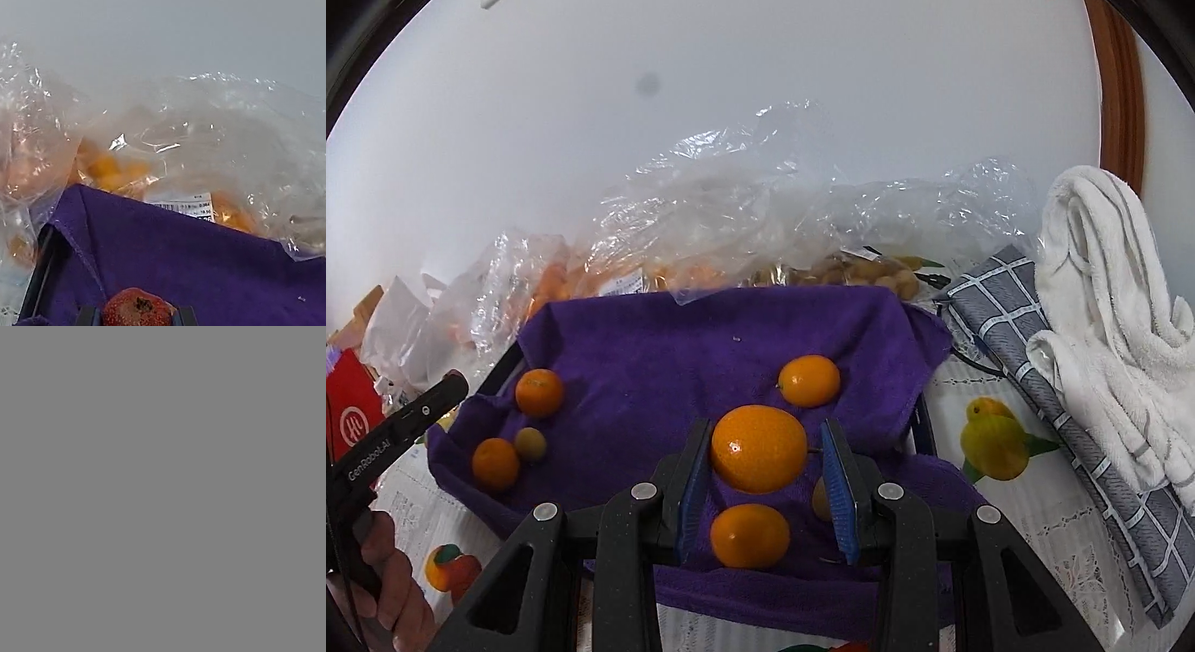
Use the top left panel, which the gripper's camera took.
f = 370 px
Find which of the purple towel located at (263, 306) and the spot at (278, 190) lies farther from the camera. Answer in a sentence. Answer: When the purple towel located at (263, 306) and the spot at (278, 190) are compared by camera distance, the farther is the spot at (278, 190).
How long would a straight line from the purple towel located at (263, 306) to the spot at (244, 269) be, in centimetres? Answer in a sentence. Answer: In the real scene, the purple towel located at (263, 306) and the spot at (244, 269) are separated by 3.3 cm, point to point.
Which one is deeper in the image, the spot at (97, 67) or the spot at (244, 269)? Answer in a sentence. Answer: Between the spot at (244, 269) and the spot at (97, 67), the more distant from the lens is the spot at (97, 67).
